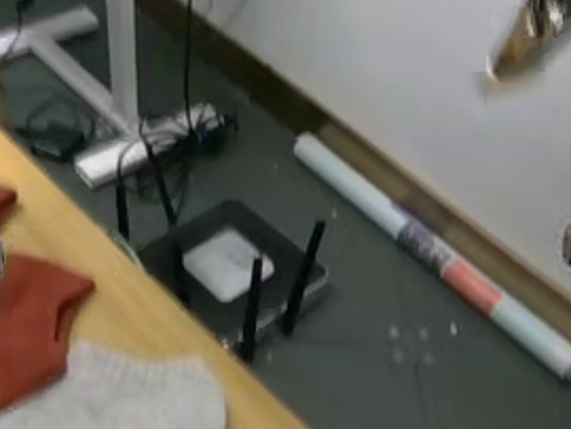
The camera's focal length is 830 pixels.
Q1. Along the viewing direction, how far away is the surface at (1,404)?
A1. 37.5cm

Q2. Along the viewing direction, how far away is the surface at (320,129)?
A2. 148.4cm

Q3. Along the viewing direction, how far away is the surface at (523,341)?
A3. 121.8cm

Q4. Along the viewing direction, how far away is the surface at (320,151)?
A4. 143.2cm

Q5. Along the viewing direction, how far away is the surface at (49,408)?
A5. 37.8cm

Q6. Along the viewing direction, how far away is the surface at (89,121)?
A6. 144.3cm

